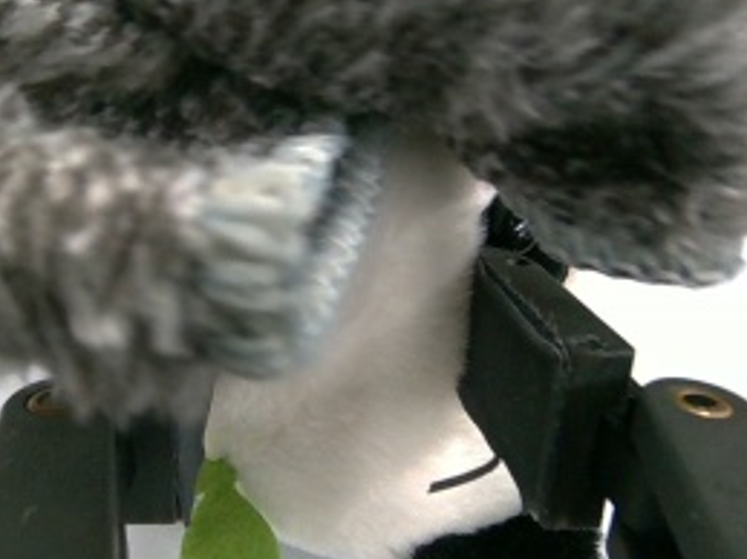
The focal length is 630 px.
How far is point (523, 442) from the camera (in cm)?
7.3
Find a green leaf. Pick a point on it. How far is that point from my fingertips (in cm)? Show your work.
Where the fingertips would meet: pixel (336, 304), depth ≈ 11.4 cm
Green leaf: pixel (229, 546), depth ≈ 9.9 cm
Forward = object depth - fingertip depth = 9.9 - 11.4 = -1.5 cm
Right of the fingertips ≈ -1.8 cm
Down from the fingertips ≈ 3.8 cm
Straight-line distance = √(forward² + right² + down²) = √((-1.5)² + (-1.8)² + 3.8²) = 4.5 cm
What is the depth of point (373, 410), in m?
0.091
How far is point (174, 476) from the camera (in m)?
0.069
